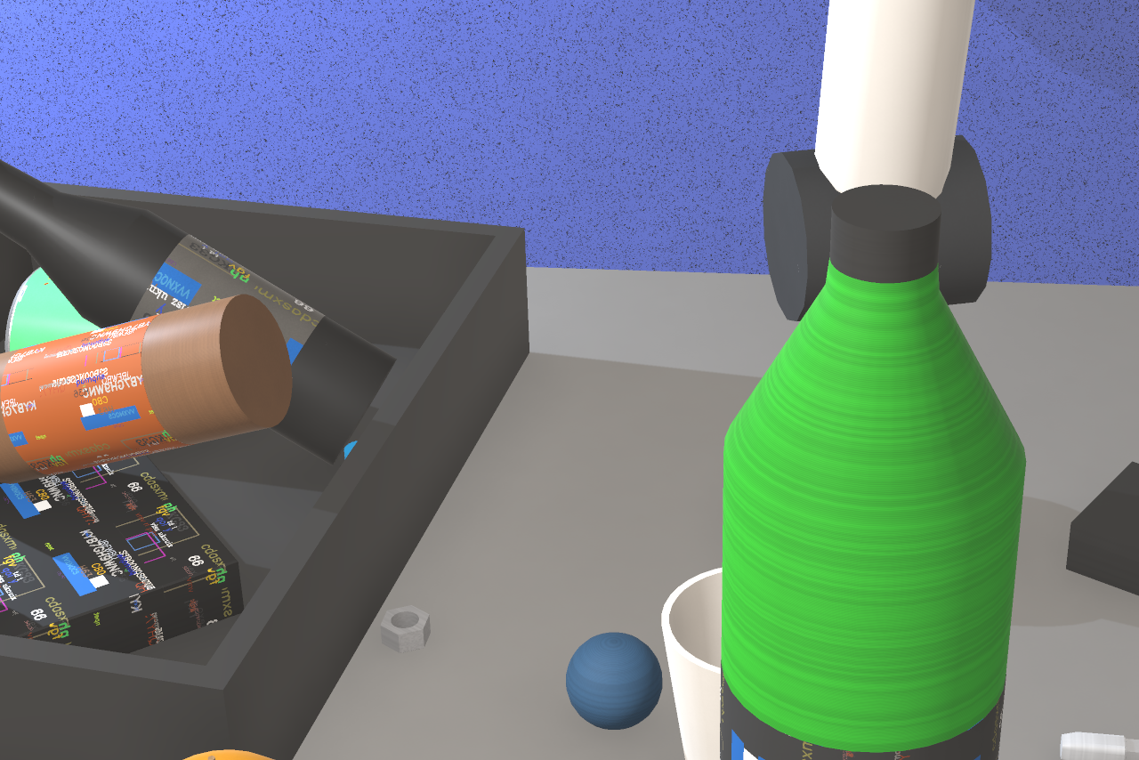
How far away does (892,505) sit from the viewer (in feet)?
1.936

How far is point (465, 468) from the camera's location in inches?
41.79

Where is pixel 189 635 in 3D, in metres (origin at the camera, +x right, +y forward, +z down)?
(-0.167, 0.942, 0.113)

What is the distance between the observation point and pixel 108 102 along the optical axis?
1.585 m

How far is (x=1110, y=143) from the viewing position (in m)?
1.507

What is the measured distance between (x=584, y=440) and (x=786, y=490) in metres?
0.485

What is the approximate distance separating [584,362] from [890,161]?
1.026 feet

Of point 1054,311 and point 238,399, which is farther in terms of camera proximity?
point 1054,311

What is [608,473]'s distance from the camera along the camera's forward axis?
1054mm

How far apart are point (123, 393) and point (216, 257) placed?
0.104m

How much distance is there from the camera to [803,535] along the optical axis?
599mm

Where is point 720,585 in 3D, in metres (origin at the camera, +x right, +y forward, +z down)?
(0.059, 0.841, 0.081)

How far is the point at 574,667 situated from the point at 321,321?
0.772ft

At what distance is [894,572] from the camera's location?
0.597m

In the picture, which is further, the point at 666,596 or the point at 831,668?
the point at 666,596

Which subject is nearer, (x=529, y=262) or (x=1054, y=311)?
(x=1054, y=311)

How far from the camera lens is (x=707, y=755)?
2.676 ft

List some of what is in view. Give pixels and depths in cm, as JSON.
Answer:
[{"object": "bottle", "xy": [870, 517], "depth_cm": 59.1}, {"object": "ball", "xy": [614, 681], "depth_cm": 85.9}]
